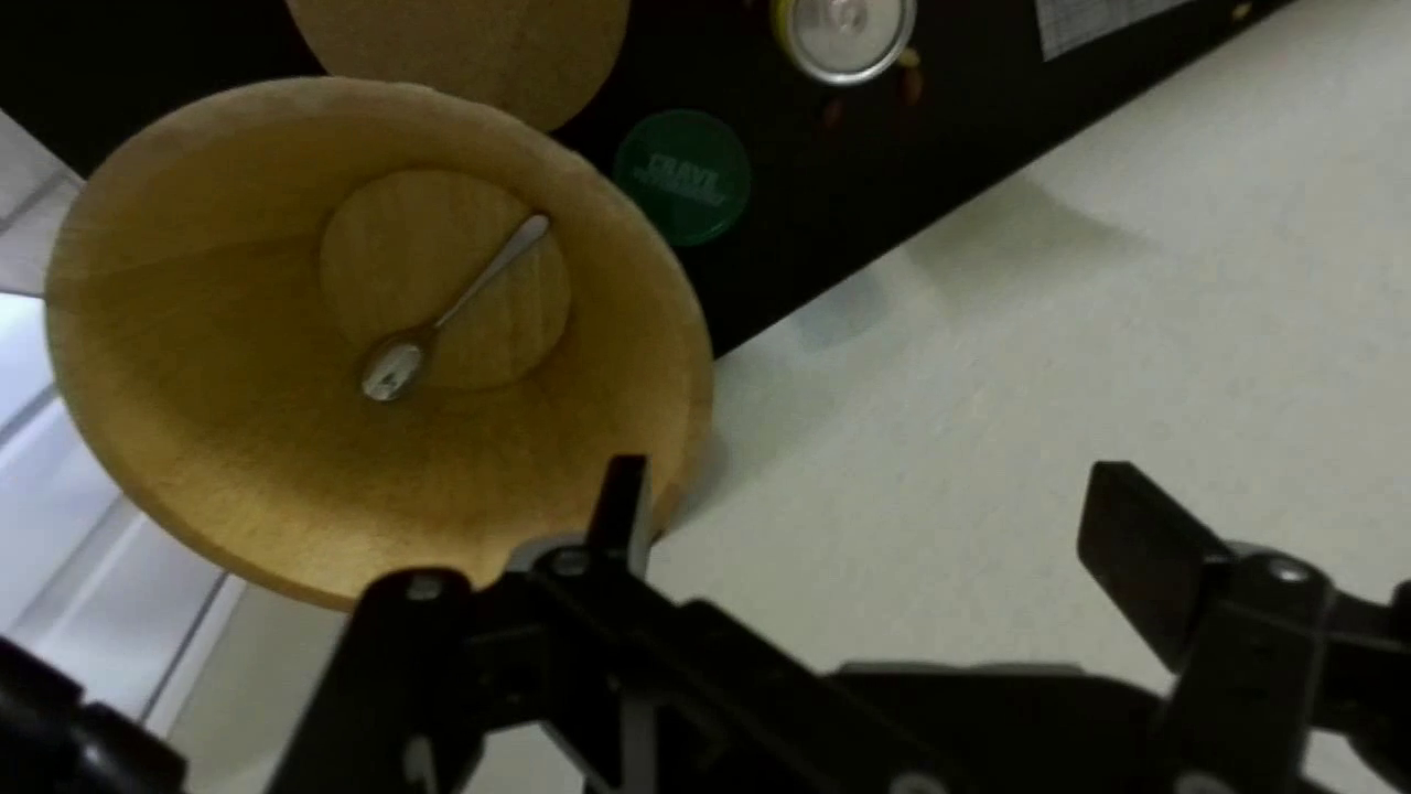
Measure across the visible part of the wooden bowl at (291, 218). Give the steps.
Physical span ~ 29.8 cm
Edges: (58, 385), (687, 283)
Span in pixels = sqrt((687 - 58)**2 + (385 - 283)**2) = 637 px
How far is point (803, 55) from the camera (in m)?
0.348
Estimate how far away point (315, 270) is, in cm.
50.7
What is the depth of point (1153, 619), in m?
0.135
